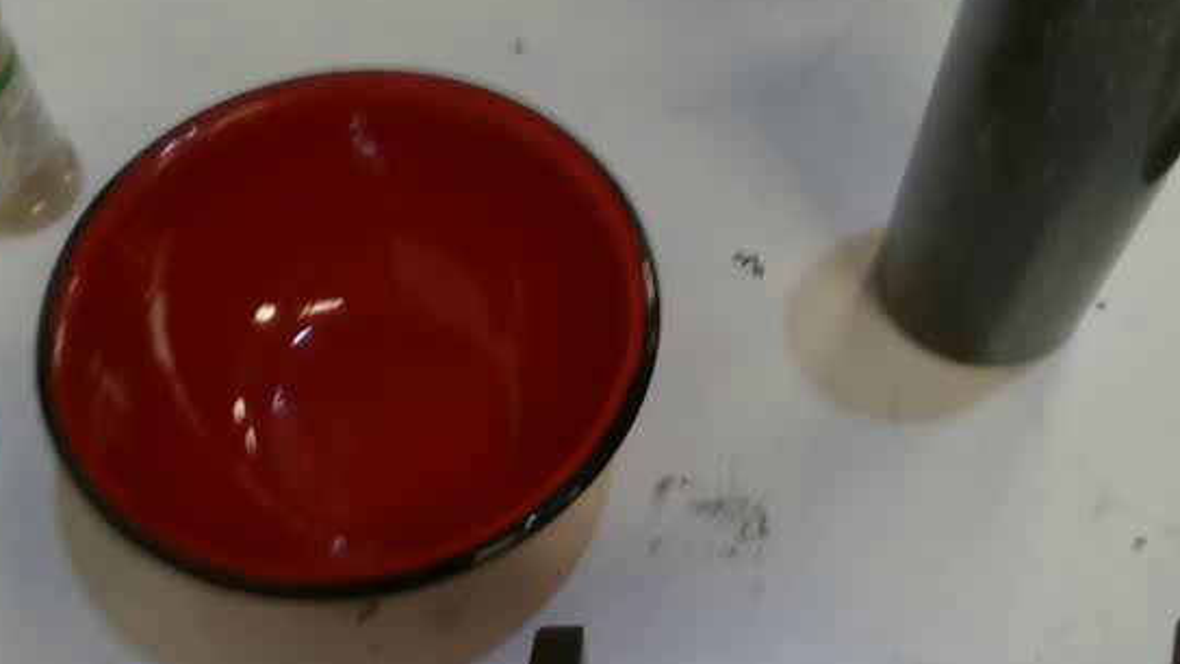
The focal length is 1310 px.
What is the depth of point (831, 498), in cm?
37.6
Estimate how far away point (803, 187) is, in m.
0.428
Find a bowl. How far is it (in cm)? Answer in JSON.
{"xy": [345, 339], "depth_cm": 39.5}
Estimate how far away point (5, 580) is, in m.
0.364
